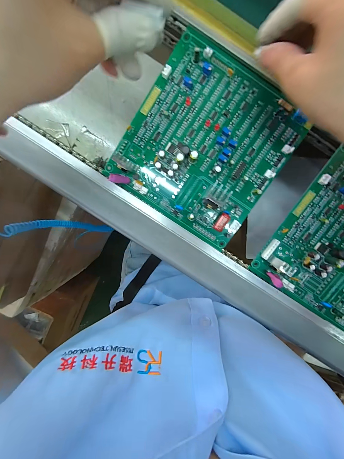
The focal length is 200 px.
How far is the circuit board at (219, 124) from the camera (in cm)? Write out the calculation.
Edges: (252, 69), (160, 212)
Physical size ≈ 19.8 cm
Size in the image = √((252 - 160)² + (212 - 69)²) = 170 px
Depth = focal length · physical size / size in the image = 200 · 19.8 / 170 = 23.3 cm
